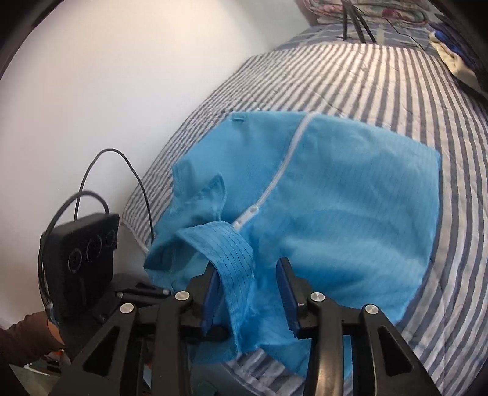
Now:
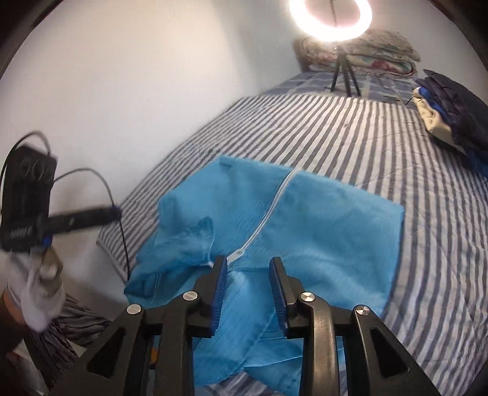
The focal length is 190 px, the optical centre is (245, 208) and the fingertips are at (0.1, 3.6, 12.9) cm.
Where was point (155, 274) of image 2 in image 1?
[170, 245]
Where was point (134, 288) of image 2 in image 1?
[153, 262]
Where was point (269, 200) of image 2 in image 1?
[285, 148]
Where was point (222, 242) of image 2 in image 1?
[236, 199]
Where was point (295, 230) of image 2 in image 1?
[316, 180]
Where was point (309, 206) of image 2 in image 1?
[330, 151]
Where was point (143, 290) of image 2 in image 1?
[162, 262]
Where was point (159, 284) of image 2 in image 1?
[175, 256]
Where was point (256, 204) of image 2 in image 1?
[271, 154]
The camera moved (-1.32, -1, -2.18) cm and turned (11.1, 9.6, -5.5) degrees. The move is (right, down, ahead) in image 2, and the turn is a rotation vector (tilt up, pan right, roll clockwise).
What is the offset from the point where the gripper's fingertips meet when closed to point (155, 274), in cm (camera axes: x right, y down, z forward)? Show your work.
In image 1: (170, 245)
Lens distortion: too large to triangulate
Depth ≈ 17.8 cm
Right of the camera ≈ -9.7 cm
Down from the camera ≈ 7.1 cm
Offset = (right, down, depth) - fingertips = (-9.7, 7.1, 17.8) - (0.1, 3.6, 12.9) = (-9.8, 3.5, 4.9) cm
Between the fingers? no
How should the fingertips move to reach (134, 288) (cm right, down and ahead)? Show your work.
In image 1: (153, 262)
Lens distortion: too large to triangulate
Depth ≈ 17.9 cm
Right of the camera ≈ -13.0 cm
Down from the camera ≈ 9.3 cm
Offset = (right, down, depth) - fingertips = (-13.0, 9.3, 17.9) - (0.1, 3.6, 12.9) = (-13.1, 5.7, 5.0) cm
Between the fingers? no
